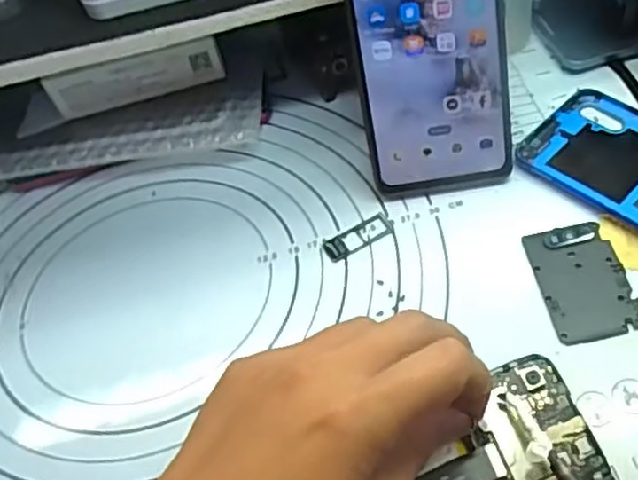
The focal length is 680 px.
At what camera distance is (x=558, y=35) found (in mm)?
435

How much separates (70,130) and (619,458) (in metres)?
0.345

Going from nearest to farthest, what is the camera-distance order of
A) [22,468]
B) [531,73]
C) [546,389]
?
[546,389] < [22,468] < [531,73]

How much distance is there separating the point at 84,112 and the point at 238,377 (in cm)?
23.0

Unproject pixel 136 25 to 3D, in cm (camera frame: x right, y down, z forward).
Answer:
(-8.5, -10.5, 35.6)

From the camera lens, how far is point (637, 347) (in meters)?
0.297

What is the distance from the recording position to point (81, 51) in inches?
14.30

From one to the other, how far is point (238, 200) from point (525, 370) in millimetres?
193

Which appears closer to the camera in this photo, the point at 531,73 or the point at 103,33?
the point at 103,33

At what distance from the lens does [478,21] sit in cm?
33.1

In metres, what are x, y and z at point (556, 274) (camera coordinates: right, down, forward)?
(0.119, 0.017, 0.327)

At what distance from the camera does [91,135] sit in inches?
16.66

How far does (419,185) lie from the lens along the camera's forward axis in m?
0.381

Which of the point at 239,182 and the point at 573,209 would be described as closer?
the point at 573,209

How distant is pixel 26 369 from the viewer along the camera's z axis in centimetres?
35.9

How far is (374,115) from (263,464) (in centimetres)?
19.1

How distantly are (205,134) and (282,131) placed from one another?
0.048m

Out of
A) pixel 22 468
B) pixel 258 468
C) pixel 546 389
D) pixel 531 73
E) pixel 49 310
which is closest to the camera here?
pixel 258 468

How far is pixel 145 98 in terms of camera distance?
0.429m

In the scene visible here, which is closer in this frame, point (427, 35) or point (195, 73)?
point (427, 35)

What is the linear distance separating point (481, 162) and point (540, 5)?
0.512 ft

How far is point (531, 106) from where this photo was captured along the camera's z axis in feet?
1.322

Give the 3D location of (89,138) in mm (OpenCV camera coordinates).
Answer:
(-127, -58, 422)
